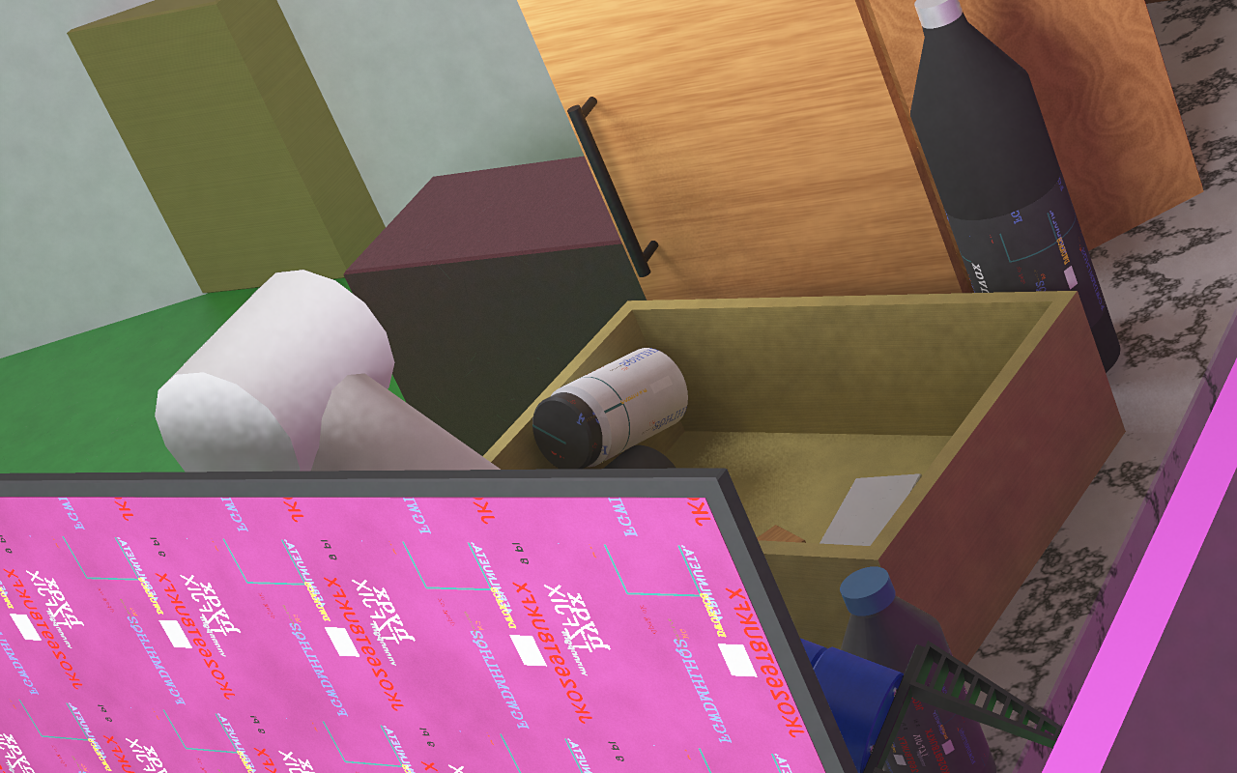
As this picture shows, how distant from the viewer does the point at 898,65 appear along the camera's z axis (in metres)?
1.99

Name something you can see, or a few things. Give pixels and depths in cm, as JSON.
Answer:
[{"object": "bottle", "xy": [999, 170], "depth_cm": 184.4}]

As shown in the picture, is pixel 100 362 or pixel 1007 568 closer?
pixel 1007 568

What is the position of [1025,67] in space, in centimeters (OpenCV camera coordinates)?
(31.5, -24.7, 202.3)

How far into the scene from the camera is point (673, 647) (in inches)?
42.55

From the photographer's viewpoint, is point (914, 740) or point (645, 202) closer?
point (914, 740)

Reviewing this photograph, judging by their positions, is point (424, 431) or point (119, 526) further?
point (424, 431)

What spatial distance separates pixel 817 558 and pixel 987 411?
16.4 cm

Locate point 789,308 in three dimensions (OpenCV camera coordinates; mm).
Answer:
(127, -58, 1946)

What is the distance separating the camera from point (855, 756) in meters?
1.41

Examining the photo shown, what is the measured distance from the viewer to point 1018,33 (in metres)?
2.01

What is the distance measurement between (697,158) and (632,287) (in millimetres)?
1302

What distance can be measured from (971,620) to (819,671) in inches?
11.78

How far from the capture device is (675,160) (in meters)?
2.11

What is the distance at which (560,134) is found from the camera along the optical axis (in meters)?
4.92

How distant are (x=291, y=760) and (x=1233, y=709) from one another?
1.708 ft

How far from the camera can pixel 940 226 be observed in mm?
2054

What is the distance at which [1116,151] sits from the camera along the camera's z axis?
6.803ft
